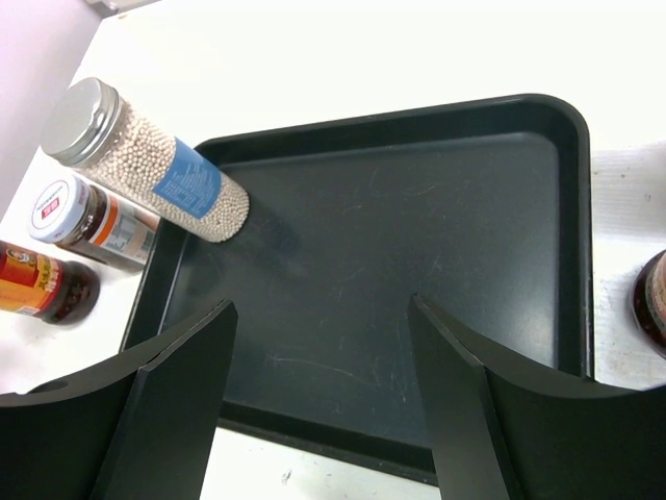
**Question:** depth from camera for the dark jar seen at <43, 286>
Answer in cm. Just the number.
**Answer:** 37.2

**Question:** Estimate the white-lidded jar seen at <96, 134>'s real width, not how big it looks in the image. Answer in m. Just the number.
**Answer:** 0.052

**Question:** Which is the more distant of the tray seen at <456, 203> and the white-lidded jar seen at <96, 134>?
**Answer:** tray

